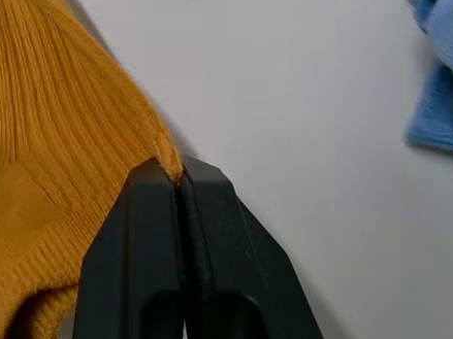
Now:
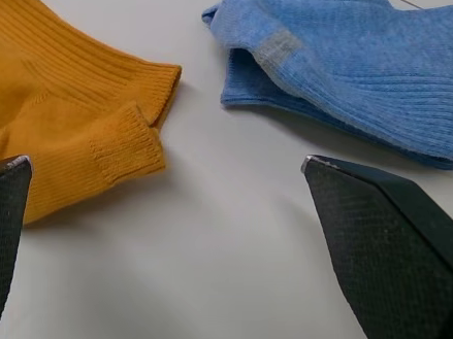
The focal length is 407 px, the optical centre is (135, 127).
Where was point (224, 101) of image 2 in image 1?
[410, 136]
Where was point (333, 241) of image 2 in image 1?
on the gripper
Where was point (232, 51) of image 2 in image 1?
[443, 64]
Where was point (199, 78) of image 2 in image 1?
[381, 93]
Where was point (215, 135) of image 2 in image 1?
[381, 178]
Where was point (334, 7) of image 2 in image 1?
out of view
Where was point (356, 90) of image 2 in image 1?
out of view
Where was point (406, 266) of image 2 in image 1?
on the gripper
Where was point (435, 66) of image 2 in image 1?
out of view
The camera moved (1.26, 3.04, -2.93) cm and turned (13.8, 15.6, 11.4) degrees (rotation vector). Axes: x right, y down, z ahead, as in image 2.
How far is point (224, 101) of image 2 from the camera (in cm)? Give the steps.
Match in image 1: (410, 136)
Lens distortion: too large to triangulate
Depth ≈ 16.1 cm
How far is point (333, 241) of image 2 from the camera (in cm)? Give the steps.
Match in image 1: it moves with the camera, so can't triangulate
Depth ≈ 9.0 cm
